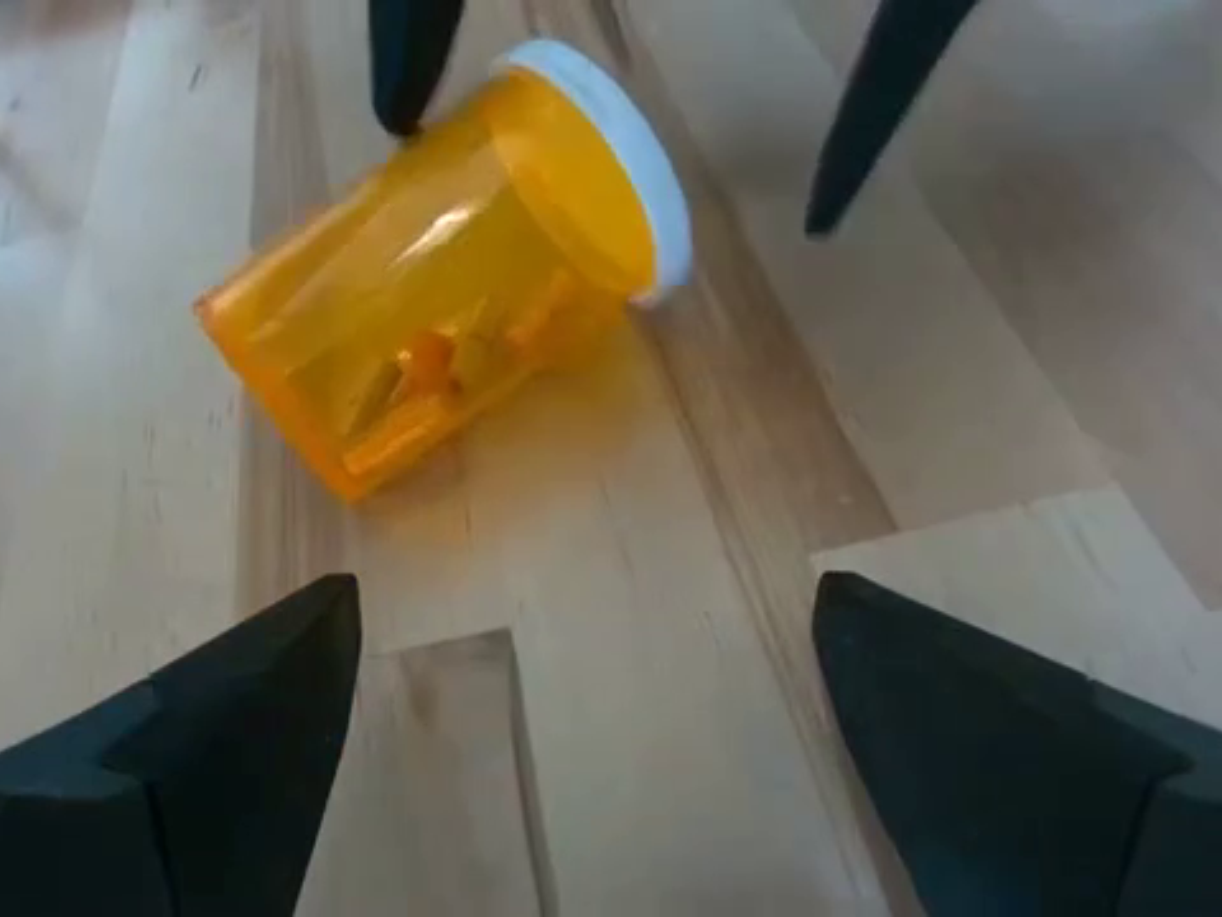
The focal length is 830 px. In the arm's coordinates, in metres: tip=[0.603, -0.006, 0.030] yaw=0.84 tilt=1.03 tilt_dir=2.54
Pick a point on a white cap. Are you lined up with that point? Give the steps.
White cap: at (546, 59)
Where the gripper would land if it went straight down: (601, 637)
Offset right in the picture ~ 0.003 m
Offset up in the picture ~ 0.064 m
Picture right, in the arm's axes = (cos(yaw), sin(yaw)) = (cos(0.84), sin(0.84)) = (0.667, 0.745)
Picture up, in the arm's axes = (-sin(yaw), cos(yaw)) = (-0.745, 0.667)
Move = offset right * picture right + offset up * picture up = 0.003 * (0.667, 0.745) + 0.064 * (-0.745, 0.667) = (-0.046, 0.045) m
New position = tip + move = (0.603, -0.006) + (-0.046, 0.045) = (0.557, 0.039) m
Distance to move = sqrt((-0.046)**2 + 0.045**2) = 0.064 m
Lined up (within 0.02 m)? 0.064 >= 0.02, so no
